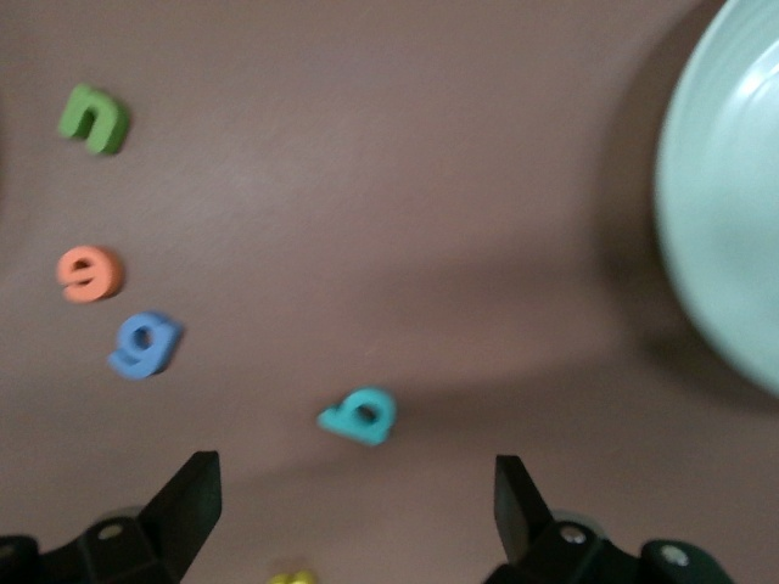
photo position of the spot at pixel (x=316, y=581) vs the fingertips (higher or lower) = lower
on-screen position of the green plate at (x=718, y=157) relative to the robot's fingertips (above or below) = above
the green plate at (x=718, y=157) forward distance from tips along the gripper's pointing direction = 1.6 in
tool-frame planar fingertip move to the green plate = 5.8 in to the right, 4.4 in up
